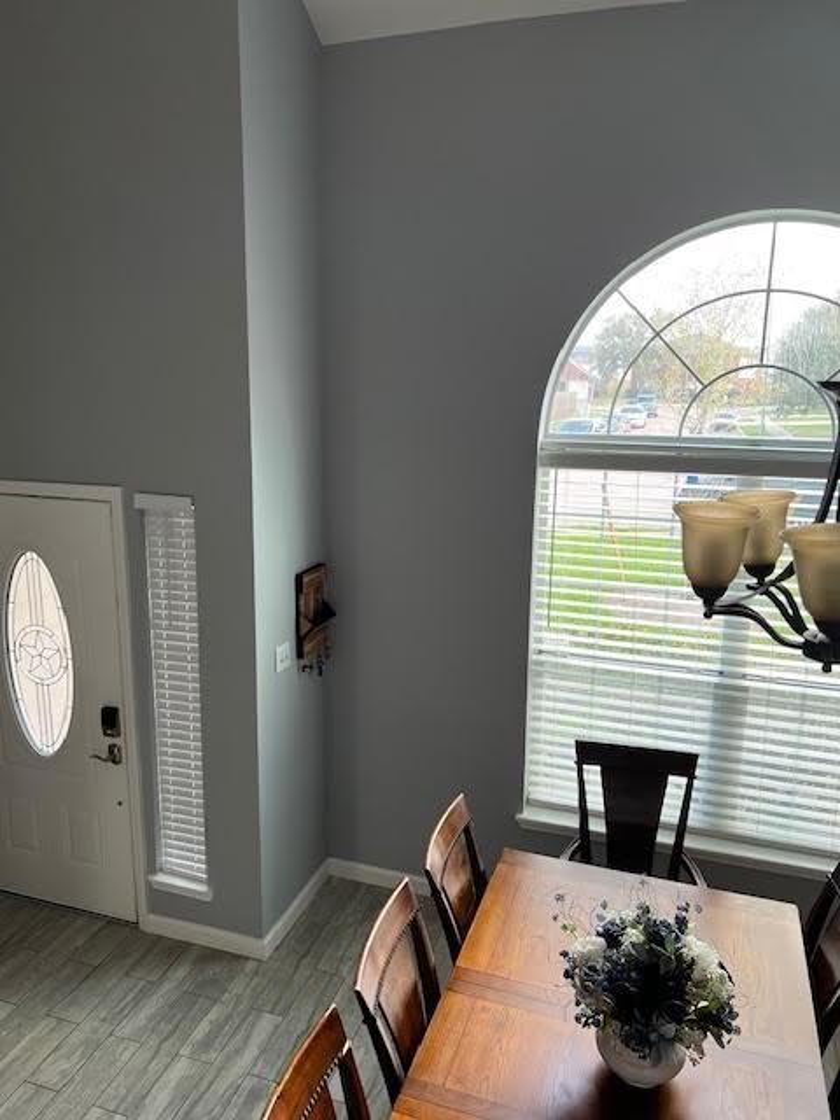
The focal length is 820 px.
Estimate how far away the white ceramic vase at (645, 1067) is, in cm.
189.3
